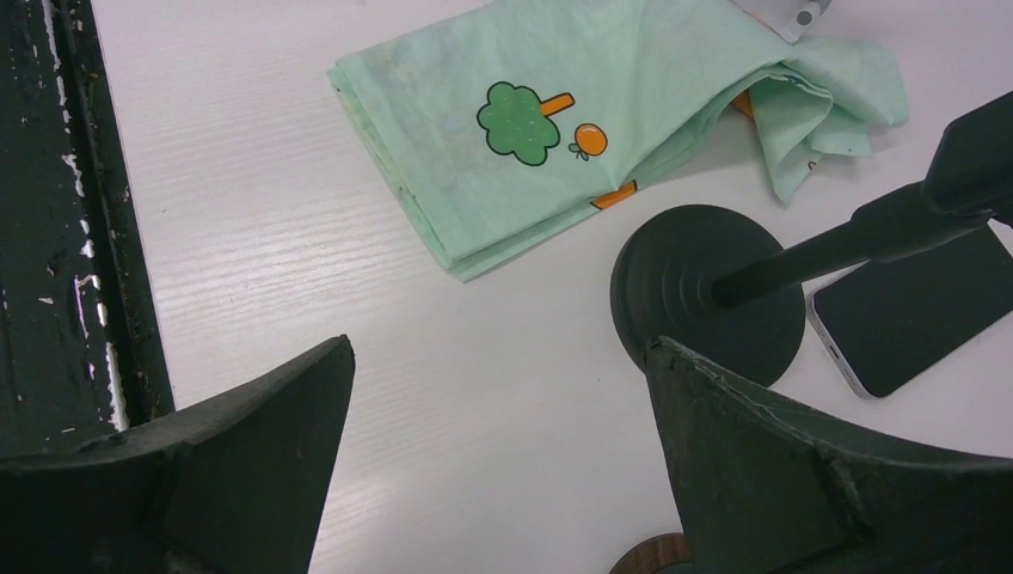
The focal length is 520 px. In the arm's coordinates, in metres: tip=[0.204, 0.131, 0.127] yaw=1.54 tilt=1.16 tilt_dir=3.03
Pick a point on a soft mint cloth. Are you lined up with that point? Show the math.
Soft mint cloth: at (539, 102)
Spot straight below the gripper: (458, 382)
Error right in the image ≈ 0.043 m
Error up in the image ≈ 0.161 m
Image right, in the arm's axes = (cos(yaw), sin(yaw)) = (cos(1.54), sin(1.54)) = (0.031, 1.000)
Image up, in the arm's axes = (-sin(yaw), cos(yaw)) = (-1.000, 0.031)
Move = error right · image right + error up · image up = 0.043 · (0.031, 1.000) + 0.161 · (-1.000, 0.031) = (-0.160, 0.048) m
New position = tip + move = (0.204, 0.131) + (-0.160, 0.048) = (0.044, 0.179) m
Length of the move = √((-0.160)² + 0.048²) = 0.167 m
Lined up (within 0.02 m)? 0.167 ≥ 0.02, so no
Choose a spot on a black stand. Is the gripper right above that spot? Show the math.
Black stand: at (708, 278)
Spot straight below the gripper: (458, 382)
Error right in the image ≈ 0.133 m
Error up in the image ≈ 0.055 m
Image right, in the arm's axes = (cos(yaw), sin(yaw)) = (cos(1.54), sin(1.54)) = (0.031, 1.000)
Image up, in the arm's axes = (-sin(yaw), cos(yaw)) = (-1.000, 0.031)
Move = error right · image right + error up · image up = 0.133 · (0.031, 1.000) + 0.055 · (-1.000, 0.031) = (-0.051, 0.135) m
New position = tip + move = (0.204, 0.131) + (-0.051, 0.135) = (0.153, 0.266) m
Length of the move = √((-0.051)² + 0.135²) = 0.144 m
Lined up (within 0.02 m)? 0.144 ≥ 0.02, so no
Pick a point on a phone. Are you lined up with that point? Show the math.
Phone: at (895, 316)
Spot straight below the gripper: (458, 382)
Error right in the image ≈ 0.259 m
Error up in the image ≈ 0.040 m
Image right, in the arm's axes = (cos(yaw), sin(yaw)) = (cos(1.54), sin(1.54)) = (0.031, 1.000)
Image up, in the arm's axes = (-sin(yaw), cos(yaw)) = (-1.000, 0.031)
Move = error right · image right + error up · image up = 0.259 · (0.031, 1.000) + 0.040 · (-1.000, 0.031) = (-0.032, 0.260) m
New position = tip + move = (0.204, 0.131) + (-0.032, 0.260) = (0.172, 0.391) m
Length of the move = √((-0.032)² + 0.260²) = 0.262 m
Lined up (within 0.02 m)? 0.262 ≥ 0.02, so no
